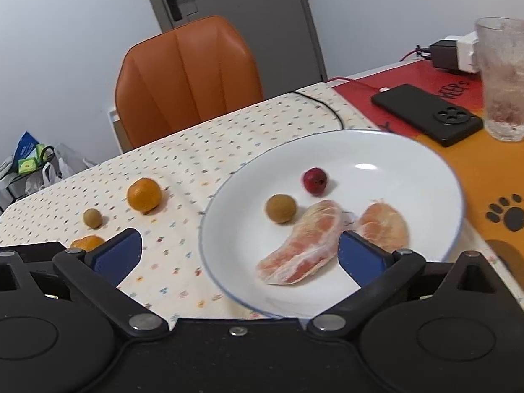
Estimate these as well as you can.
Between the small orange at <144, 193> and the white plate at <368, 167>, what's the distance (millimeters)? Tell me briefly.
roughly 250 millimetres
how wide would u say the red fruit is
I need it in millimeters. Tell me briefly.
My estimate is 24 millimetres.
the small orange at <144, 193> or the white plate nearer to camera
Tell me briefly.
That would be the white plate.
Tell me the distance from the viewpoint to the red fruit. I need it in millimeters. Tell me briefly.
The red fruit sits about 281 millimetres away.
